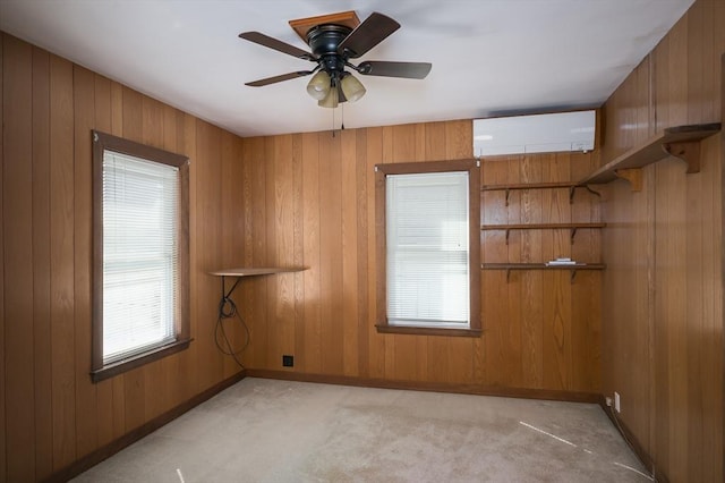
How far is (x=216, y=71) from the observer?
2656 millimetres

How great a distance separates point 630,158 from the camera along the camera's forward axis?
2.29m

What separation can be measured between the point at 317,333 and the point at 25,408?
7.62 feet

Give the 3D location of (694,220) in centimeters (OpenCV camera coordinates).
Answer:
(158, -10, 195)

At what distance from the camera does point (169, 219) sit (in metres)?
3.31

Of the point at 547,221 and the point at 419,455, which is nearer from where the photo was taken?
the point at 419,455

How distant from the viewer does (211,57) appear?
2.44 metres

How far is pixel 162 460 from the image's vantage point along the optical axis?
2635 millimetres

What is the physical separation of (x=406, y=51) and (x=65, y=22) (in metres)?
1.75

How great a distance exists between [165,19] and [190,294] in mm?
2179

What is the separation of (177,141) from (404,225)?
209cm

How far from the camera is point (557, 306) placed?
3.52m

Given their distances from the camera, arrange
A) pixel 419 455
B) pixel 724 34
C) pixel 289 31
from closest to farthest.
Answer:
1. pixel 724 34
2. pixel 289 31
3. pixel 419 455

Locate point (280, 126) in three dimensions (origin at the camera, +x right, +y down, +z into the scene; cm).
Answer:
(-78, -110, 392)

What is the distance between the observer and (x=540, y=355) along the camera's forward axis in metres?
3.55

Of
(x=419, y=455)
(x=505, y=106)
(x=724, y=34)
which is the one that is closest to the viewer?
(x=724, y=34)

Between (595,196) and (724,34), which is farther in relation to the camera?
(595,196)

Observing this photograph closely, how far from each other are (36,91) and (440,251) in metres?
3.08

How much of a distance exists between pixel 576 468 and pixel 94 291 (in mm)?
3174

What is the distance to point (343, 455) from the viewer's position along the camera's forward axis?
2674mm

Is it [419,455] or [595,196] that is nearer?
[419,455]

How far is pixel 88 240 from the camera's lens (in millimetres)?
2584

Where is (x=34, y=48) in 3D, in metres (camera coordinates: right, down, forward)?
(-1.80, -1.06, 2.25)
